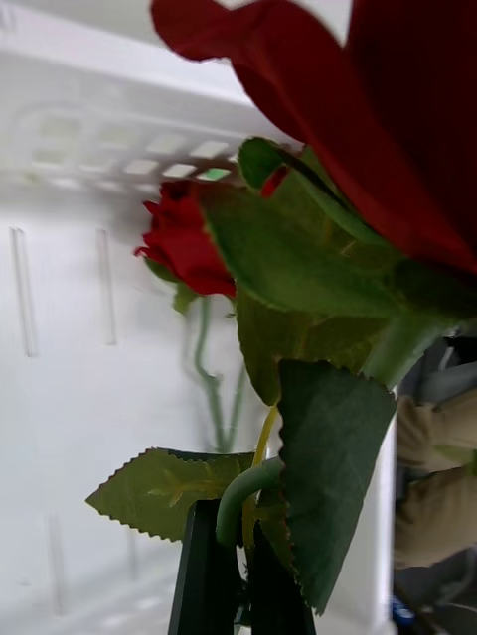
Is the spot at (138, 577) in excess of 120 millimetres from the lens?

Yes.

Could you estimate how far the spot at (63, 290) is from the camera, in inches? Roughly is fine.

9 inches.

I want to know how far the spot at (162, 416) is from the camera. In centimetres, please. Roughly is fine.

28 centimetres.

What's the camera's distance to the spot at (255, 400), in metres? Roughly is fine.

0.32 metres.

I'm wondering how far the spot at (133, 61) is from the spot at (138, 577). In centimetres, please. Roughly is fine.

32 centimetres.

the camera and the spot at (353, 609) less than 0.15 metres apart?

No.

